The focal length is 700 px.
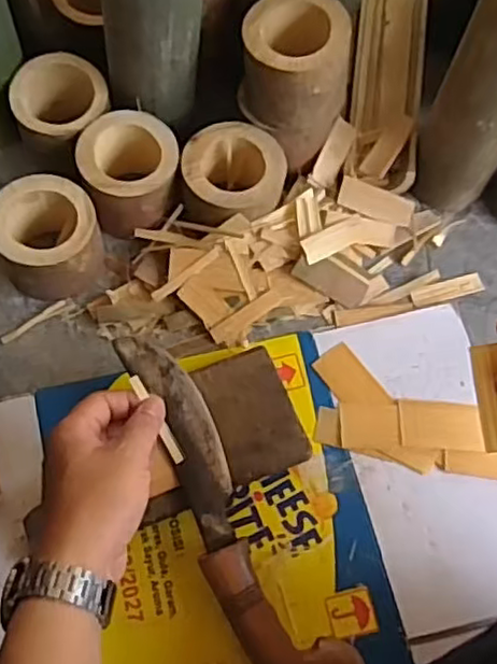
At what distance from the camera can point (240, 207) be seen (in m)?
0.636

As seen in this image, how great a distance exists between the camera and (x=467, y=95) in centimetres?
59.7

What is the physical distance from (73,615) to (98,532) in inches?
1.97

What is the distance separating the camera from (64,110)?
2.337ft

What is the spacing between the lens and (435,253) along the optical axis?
704 mm

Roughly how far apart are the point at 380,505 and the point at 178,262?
27.9 cm

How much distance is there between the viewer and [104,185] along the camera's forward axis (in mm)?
630

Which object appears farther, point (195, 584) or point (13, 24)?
point (13, 24)

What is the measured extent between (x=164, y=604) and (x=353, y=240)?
36.8 cm

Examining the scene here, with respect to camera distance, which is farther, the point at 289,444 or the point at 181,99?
the point at 181,99

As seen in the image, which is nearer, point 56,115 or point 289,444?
point 289,444

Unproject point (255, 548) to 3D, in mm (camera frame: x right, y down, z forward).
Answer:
(6, 178, 572)

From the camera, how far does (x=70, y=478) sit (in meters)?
0.419

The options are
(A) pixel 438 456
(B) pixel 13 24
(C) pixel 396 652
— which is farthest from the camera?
(B) pixel 13 24

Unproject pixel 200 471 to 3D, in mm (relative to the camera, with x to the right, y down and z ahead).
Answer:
(-38, 110, 550)

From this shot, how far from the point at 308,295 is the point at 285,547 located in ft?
0.769

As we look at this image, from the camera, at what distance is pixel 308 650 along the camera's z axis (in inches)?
20.64

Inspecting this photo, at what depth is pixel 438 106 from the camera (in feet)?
2.131

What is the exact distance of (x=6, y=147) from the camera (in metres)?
0.725

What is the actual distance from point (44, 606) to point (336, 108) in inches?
18.80

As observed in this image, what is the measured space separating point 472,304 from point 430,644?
312 mm

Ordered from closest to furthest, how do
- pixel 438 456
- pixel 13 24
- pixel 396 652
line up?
pixel 396 652, pixel 438 456, pixel 13 24

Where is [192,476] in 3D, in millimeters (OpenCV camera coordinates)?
(-44, 113, 548)
